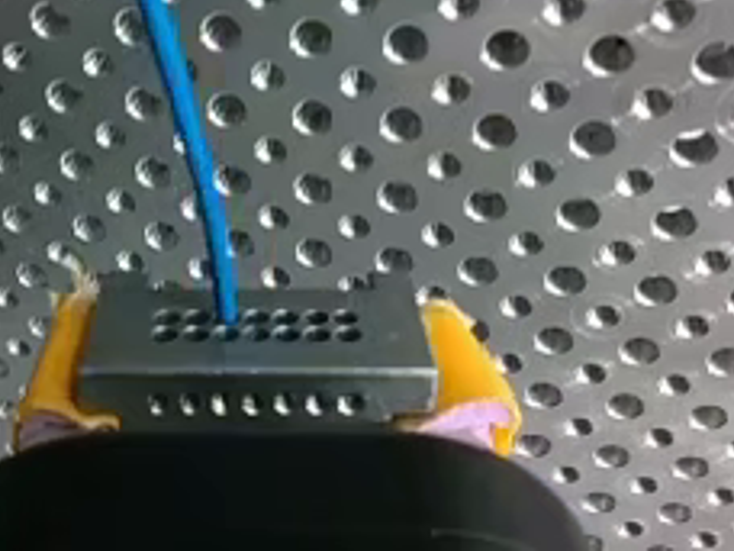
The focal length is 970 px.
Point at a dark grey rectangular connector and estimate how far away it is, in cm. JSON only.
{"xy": [320, 362], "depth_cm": 10.6}
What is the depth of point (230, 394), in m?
0.106
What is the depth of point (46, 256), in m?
0.266
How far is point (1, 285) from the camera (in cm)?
27.8
